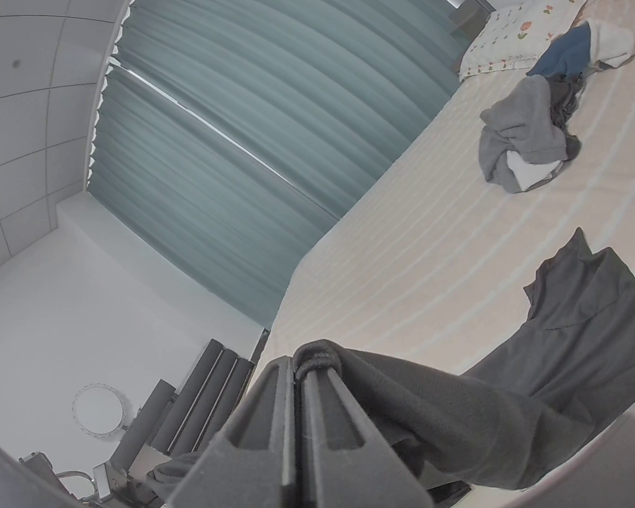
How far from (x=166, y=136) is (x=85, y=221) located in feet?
4.98

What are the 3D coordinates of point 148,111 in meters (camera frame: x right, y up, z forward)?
(-1.449, 1.220, 1.533)

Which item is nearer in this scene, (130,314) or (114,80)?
(114,80)

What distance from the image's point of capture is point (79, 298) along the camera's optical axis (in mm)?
1772

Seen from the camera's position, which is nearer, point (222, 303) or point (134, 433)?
point (134, 433)

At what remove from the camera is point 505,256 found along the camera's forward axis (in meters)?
0.37

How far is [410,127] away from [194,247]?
223.1 centimetres

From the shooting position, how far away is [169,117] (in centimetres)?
155.4

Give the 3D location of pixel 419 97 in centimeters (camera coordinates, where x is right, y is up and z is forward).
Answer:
(68.7, 98.9, 130.6)

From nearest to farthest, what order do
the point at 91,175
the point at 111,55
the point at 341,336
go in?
the point at 341,336, the point at 111,55, the point at 91,175

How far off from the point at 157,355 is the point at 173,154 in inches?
79.02

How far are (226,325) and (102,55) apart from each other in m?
3.03

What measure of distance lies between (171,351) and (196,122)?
7.446 feet

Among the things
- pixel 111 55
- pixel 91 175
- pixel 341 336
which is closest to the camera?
pixel 341 336

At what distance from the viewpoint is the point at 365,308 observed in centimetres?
65.7

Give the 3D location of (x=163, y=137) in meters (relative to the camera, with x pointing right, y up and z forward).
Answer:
(-1.321, 1.000, 1.653)

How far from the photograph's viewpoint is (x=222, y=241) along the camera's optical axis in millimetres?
2163

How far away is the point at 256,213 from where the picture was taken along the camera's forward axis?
6.363 feet

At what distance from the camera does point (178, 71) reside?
1.34m

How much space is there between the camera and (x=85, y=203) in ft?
6.63

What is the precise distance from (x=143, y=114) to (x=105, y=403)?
8.819ft

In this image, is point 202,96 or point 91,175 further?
point 91,175

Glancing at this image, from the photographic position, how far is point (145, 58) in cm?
126.7
